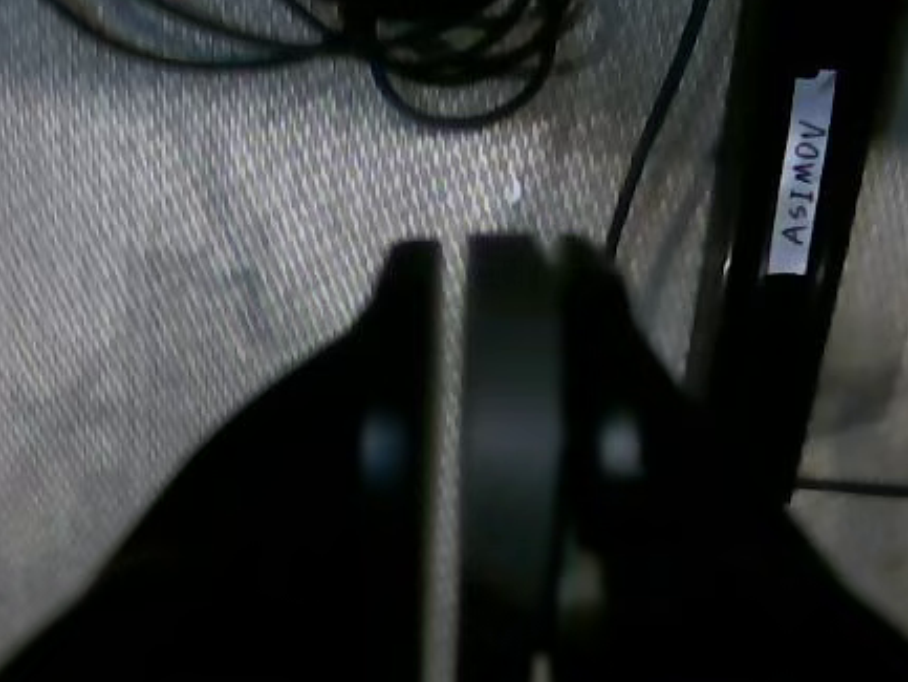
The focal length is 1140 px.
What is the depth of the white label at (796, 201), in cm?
60.4
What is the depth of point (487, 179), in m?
0.691
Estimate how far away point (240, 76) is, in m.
0.669
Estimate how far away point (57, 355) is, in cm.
74.1
